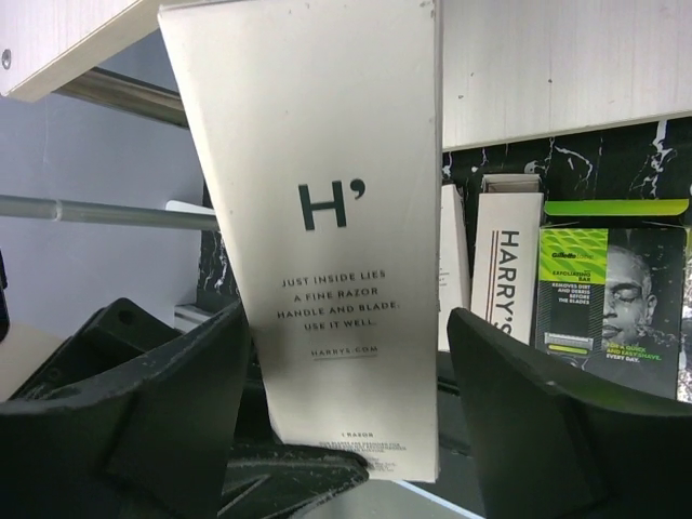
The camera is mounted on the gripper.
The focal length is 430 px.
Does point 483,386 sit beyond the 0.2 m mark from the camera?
no
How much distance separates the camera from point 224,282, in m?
Point 224,282 lies at roughly 0.692 m from the camera.
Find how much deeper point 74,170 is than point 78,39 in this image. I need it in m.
How much farther point 74,170 is than point 78,39 from the camera: 0.426 m.
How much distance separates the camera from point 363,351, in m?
The camera sees point 363,351 at a depth of 0.126 m.
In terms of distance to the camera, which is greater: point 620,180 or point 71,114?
Comparing point 71,114 and point 620,180, the more distant object is point 71,114.
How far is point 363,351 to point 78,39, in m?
The Euclidean distance from point 363,351 to point 78,39 measures 0.195 m.
